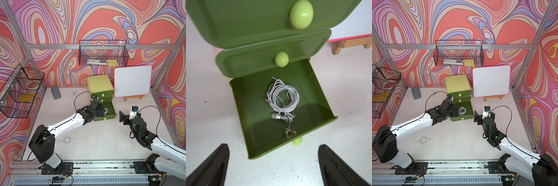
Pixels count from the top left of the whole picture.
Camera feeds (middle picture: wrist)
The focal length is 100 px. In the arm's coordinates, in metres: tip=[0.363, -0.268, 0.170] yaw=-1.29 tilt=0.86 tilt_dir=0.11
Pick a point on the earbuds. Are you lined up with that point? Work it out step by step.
Earbuds: at (276, 116)
Where the gripper would land if it went straight down: (263, 141)
Error right in the picture ≈ 0.029 m
Error up in the picture ≈ 0.051 m
Picture right, in the arm's axes = (cos(yaw), sin(yaw)) = (cos(-1.29), sin(-1.29)) = (0.277, -0.961)
Picture up, in the arm's axes = (-sin(yaw), cos(yaw)) = (0.961, 0.277)
Move = error right × picture right + error up × picture up = 0.029 × (0.277, -0.961) + 0.051 × (0.961, 0.277) = (0.057, -0.014) m
Goal = tip + move = (0.363, -0.268) + (0.057, -0.014) = (0.420, -0.282) m
Distance to move = √(0.057² + (-0.014)²) = 0.059 m
Lined up (within 0.02 m)? 0.059 ≥ 0.02, so no
